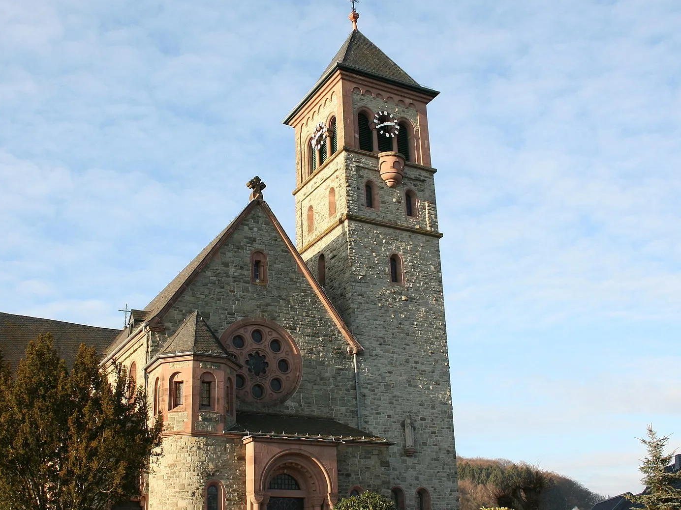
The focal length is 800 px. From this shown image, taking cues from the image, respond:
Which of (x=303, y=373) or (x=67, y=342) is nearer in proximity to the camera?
(x=303, y=373)

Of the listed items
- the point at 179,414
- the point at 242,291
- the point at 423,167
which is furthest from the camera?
the point at 423,167

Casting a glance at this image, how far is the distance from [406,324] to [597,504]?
2927 cm

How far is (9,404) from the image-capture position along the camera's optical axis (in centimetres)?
2211

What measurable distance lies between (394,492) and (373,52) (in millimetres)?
23587

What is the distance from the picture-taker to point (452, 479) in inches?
1347

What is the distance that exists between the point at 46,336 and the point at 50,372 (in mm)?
1317

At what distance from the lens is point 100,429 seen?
22.7 m

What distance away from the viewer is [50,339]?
2387cm

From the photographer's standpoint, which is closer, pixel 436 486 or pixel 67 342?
pixel 436 486

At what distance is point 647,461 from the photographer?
28980 mm

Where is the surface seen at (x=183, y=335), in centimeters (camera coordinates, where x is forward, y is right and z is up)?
(2873, -571, -294)

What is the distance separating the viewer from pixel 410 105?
42281 mm

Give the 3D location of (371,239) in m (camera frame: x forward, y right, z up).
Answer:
(37.41, 1.43, 0.74)

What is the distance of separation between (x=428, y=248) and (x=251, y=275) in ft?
33.2

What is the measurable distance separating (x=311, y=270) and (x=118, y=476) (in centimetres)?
1916

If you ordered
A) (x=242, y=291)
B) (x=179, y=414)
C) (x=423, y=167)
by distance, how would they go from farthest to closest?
(x=423, y=167) > (x=242, y=291) > (x=179, y=414)

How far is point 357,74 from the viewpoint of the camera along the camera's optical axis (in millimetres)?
40823

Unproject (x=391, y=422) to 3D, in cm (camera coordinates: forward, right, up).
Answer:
(3395, 217, -710)

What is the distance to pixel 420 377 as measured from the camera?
3569cm

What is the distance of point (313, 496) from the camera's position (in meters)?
28.3

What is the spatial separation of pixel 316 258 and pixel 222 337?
370 inches

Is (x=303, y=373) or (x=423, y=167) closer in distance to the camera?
(x=303, y=373)
